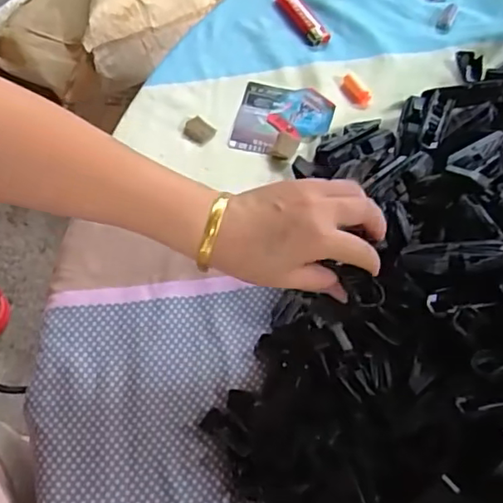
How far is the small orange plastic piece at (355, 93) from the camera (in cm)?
59.3
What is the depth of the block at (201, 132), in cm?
56.5
